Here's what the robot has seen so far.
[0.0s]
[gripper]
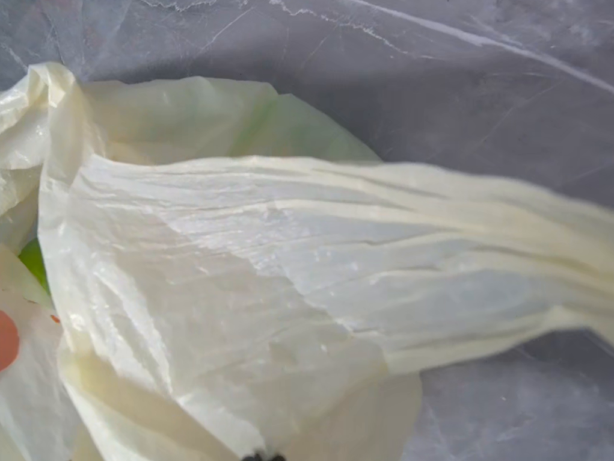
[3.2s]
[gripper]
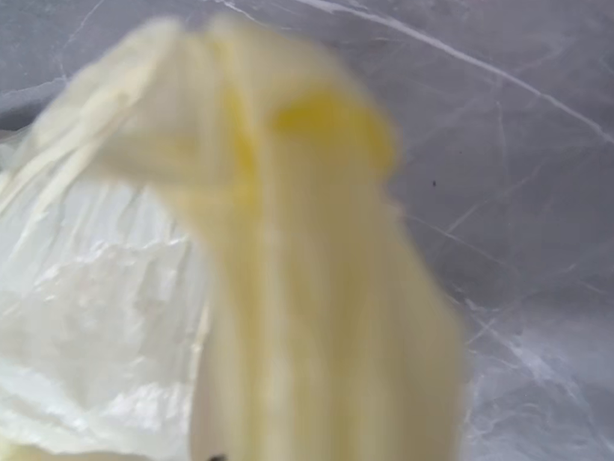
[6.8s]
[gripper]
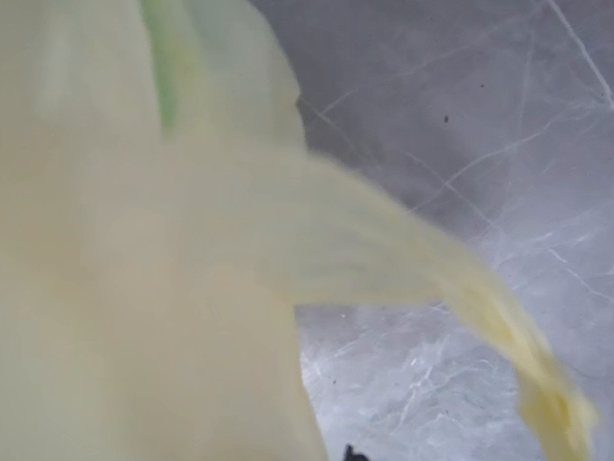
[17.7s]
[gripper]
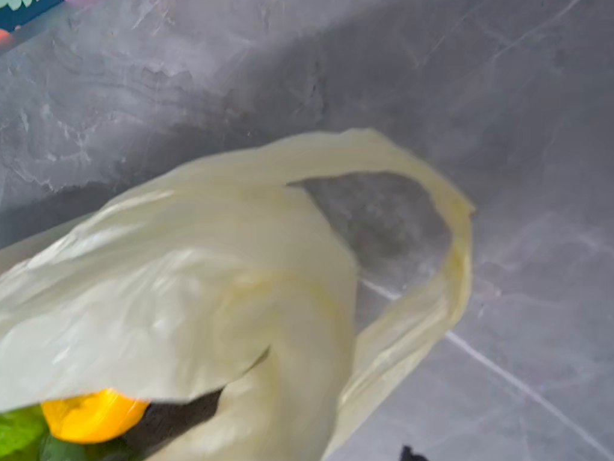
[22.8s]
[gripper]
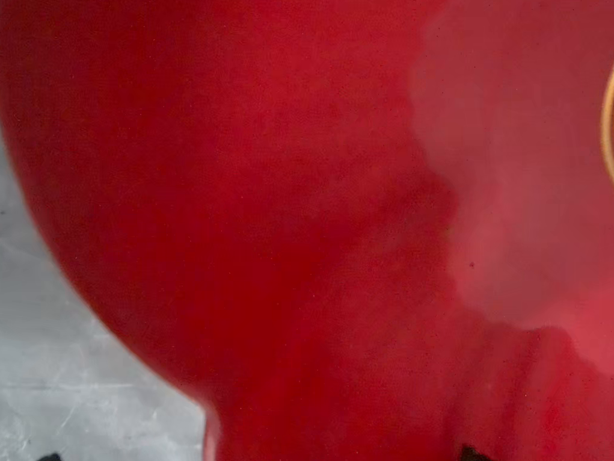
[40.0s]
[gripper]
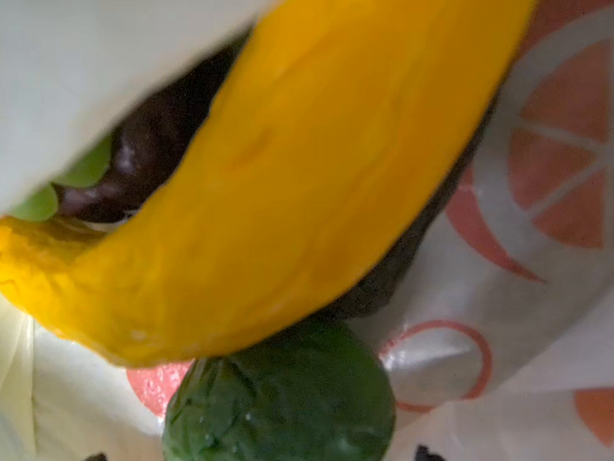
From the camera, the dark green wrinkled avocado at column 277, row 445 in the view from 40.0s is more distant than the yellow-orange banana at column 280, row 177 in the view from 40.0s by 3 centimeters.
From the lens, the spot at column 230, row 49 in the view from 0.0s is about 33 centimeters away.
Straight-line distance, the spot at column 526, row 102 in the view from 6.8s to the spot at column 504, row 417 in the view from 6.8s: 13 centimeters.
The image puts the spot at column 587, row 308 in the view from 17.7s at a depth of 19 centimeters.
